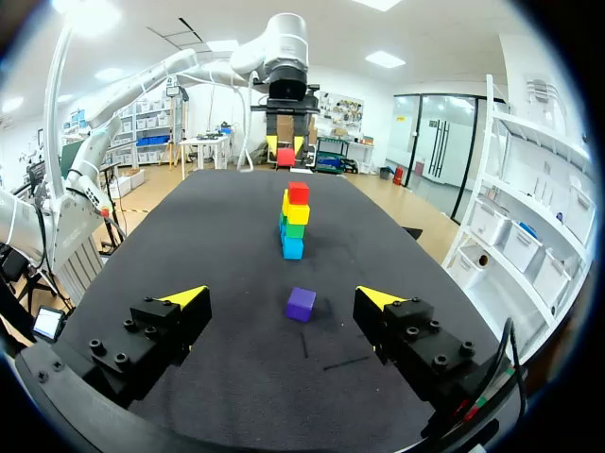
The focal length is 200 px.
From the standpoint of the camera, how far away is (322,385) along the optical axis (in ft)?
0.485

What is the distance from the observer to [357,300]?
0.106 m

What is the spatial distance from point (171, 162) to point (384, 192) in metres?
4.519

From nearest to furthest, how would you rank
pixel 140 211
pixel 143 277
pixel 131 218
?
pixel 143 277, pixel 131 218, pixel 140 211

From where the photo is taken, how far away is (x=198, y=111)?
12.319 ft

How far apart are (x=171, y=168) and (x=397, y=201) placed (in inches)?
179.58

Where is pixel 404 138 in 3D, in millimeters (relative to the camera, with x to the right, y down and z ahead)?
(2754, -1981, 3968)

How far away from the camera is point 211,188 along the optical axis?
60.7 cm

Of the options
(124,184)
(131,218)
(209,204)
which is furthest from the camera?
(124,184)

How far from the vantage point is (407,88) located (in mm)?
3473

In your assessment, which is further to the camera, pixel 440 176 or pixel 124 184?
pixel 440 176

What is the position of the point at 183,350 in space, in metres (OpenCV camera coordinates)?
(-0.046, 0.057, 0.065)

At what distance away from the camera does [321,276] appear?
30.3cm

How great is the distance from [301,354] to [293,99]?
0.410 m

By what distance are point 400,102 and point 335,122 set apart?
6.223ft

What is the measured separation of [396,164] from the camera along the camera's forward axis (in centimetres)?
437.0

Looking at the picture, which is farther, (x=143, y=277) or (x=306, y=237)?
(x=306, y=237)

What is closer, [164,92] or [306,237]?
[306,237]

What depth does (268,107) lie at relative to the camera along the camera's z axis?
1.089ft

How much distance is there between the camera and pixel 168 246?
32.1 cm

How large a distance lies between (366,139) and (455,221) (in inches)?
114.60

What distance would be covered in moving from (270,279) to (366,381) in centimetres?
19.6

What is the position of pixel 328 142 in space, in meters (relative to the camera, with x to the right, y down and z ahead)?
(0.909, -1.828, 4.429)
